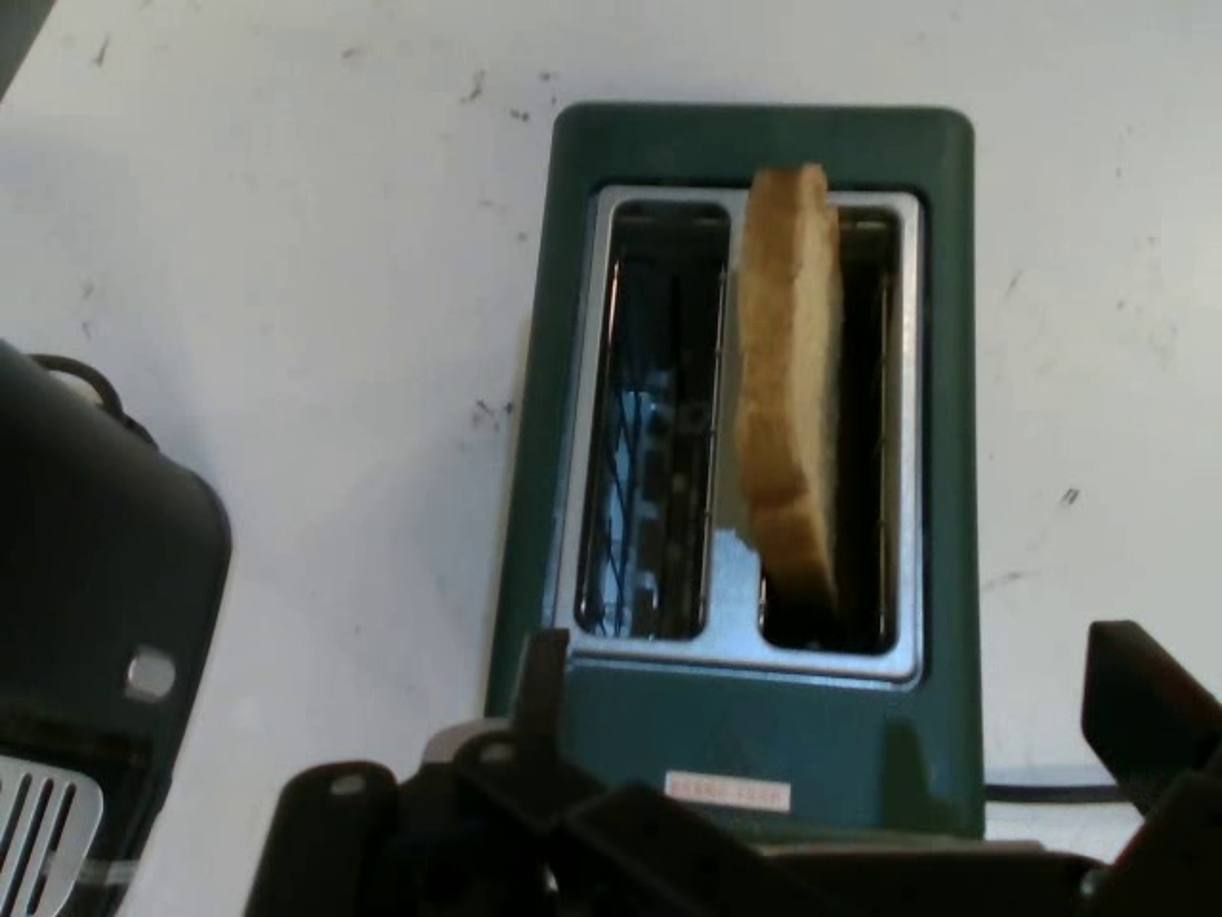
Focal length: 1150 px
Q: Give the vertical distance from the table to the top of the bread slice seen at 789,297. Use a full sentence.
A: The top of the bread slice seen at 789,297 is 21.0 cm above the table.
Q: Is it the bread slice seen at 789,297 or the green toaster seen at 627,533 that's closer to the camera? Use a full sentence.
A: Weighing the bread slice seen at 789,297 against the green toaster seen at 627,533 for camera distance, the nearer is the bread slice.
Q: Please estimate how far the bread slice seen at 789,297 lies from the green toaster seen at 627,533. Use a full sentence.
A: In the real scene, the bread slice seen at 789,297 and the green toaster seen at 627,533 are separated by 13.3 cm, point to point.
